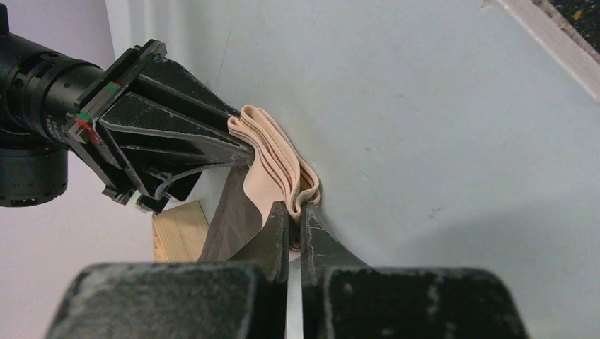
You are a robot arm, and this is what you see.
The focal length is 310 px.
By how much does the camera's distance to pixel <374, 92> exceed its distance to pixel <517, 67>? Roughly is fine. 37 millimetres
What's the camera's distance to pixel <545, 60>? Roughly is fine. 65 millimetres
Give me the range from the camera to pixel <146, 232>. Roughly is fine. 648 millimetres
